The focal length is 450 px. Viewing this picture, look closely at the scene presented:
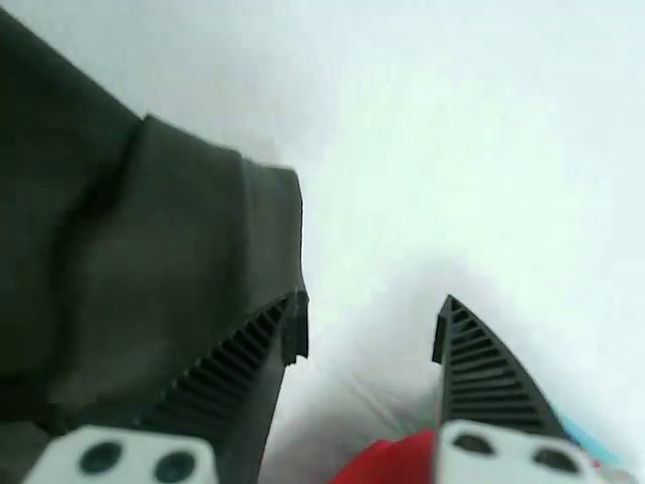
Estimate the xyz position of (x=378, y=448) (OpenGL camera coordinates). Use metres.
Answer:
(0.019, -0.086, -0.191)

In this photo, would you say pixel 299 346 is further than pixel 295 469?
No

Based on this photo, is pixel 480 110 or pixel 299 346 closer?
pixel 299 346

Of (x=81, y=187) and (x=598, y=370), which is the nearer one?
(x=81, y=187)

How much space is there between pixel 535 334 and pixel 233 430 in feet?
0.651

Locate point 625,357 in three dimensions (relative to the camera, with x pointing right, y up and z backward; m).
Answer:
(0.161, -0.063, -0.251)

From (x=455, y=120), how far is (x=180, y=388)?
18.1cm

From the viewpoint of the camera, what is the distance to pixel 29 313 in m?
0.179

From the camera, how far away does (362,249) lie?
21.4cm

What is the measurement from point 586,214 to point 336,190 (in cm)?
13.6

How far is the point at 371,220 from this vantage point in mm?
214

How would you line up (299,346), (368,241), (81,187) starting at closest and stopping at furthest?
(299,346), (81,187), (368,241)

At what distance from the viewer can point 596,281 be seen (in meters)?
0.244

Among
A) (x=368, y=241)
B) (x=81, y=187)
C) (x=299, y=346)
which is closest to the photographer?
(x=299, y=346)

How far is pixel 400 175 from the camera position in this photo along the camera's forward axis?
216 millimetres

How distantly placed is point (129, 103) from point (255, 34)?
0.061 meters

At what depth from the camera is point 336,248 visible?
0.211 meters

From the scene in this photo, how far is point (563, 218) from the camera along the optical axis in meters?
0.237

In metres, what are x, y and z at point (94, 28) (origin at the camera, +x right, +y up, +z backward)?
(-0.096, 0.086, -0.183)

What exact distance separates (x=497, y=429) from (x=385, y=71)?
0.174 meters

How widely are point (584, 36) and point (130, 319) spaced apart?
255 mm

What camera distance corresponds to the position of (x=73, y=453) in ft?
0.230

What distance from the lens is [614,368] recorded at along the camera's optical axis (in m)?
0.250
